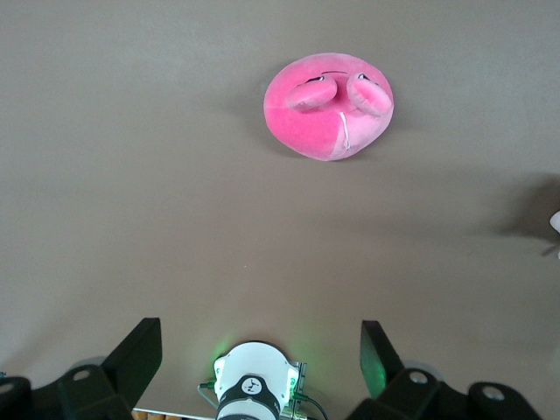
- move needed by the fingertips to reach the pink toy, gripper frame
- 2.7 inches right / 7.0 inches up / 10.6 inches forward
